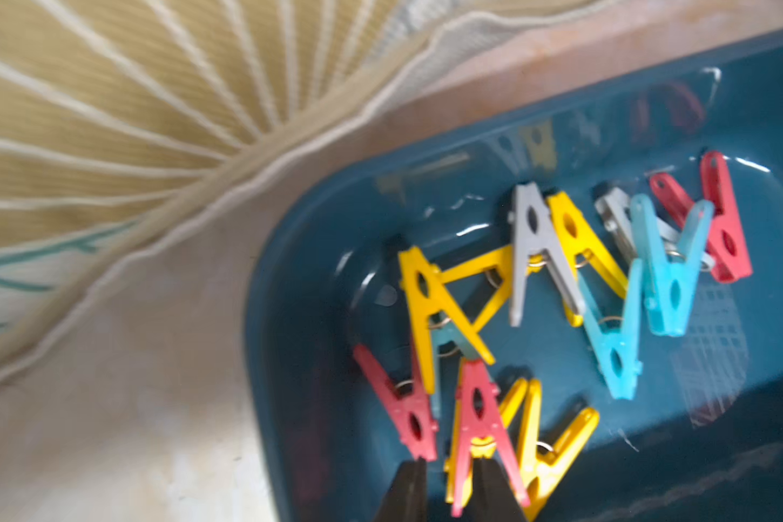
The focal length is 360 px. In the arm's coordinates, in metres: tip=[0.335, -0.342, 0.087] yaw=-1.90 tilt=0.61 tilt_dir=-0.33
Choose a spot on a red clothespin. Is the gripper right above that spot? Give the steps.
Red clothespin: pixel (477, 429)
Where the gripper would land: (444, 418)
Gap right in the picture ≈ 0.013 m
Gap up in the picture ≈ 0.000 m
Picture right, in the arm's axes = (cos(yaw), sin(yaw)) = (cos(-1.90), sin(-1.90)) = (-0.323, -0.946)
Picture up, in the arm's axes = (-sin(yaw), cos(yaw)) = (0.946, -0.323)
Move = gap right * picture right + gap up * picture up = 0.013 * (-0.323, -0.946) + 0.000 * (0.946, -0.323) = (-0.004, -0.012) m
Goal = tip + move = (0.335, -0.342) + (-0.004, -0.012) = (0.331, -0.354) m
Distance to move = sqrt((-0.004)^2 + (-0.012)^2) = 0.013 m
Lined up (within 0.02 m)? 0.013 < 0.02, so yes
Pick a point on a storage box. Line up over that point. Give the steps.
Storage box: pixel (762, 456)
Where the gripper would land: (444, 418)
Gap right in the picture ≈ 0.142 m
Gap up in the picture ≈ -0.017 m
Picture right, in the arm's axes = (cos(yaw), sin(yaw)) = (cos(-1.90), sin(-1.90)) = (-0.323, -0.946)
Picture up, in the arm's axes = (-sin(yaw), cos(yaw)) = (0.946, -0.323)
Move = gap right * picture right + gap up * picture up = 0.142 * (-0.323, -0.946) + (-0.017) * (0.946, -0.323) = (-0.062, -0.129) m
Goal = tip + move = (0.335, -0.342) + (-0.062, -0.129) = (0.273, -0.471) m
Distance to move = sqrt((-0.062)^2 + (-0.129)^2) = 0.143 m
Lined up to begin with (within 0.02 m)? 0.143 >= 0.02, so no
